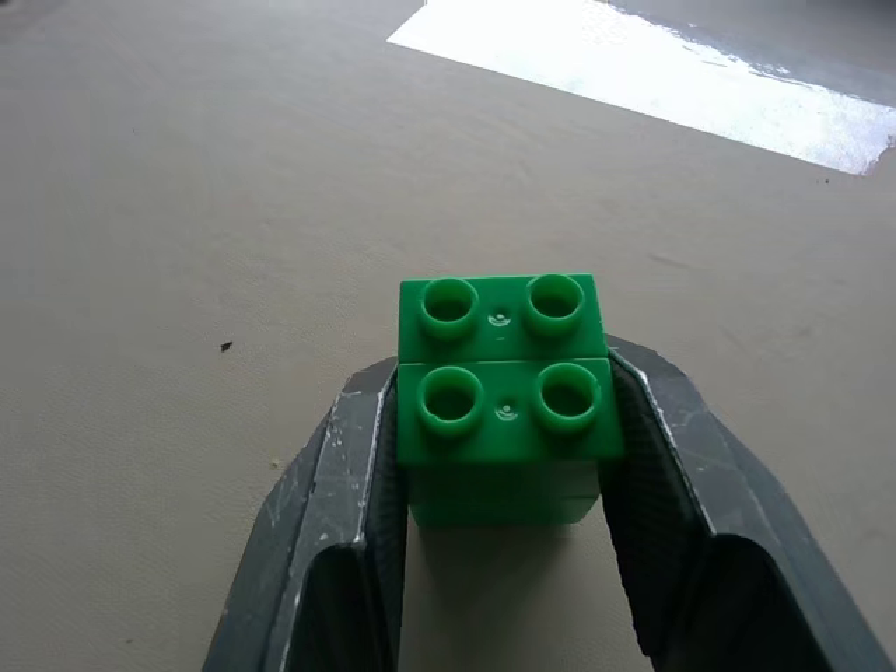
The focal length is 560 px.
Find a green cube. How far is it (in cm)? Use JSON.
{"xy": [508, 419], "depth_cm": 7.5}
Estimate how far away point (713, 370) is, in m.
0.118
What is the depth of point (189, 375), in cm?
11.6
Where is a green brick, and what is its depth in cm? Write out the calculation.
Position in the image: (506, 328)
Opposite edges: (399, 320), (599, 317)
Span in the image = √((599 - 399)² + (320 - 317)²) = 200 px
True span ≈ 3.0 cm
Depth = focal length × true span / span in the image = 560 × 3.0 / 200 = 8.4 cm
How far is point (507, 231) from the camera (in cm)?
14.2
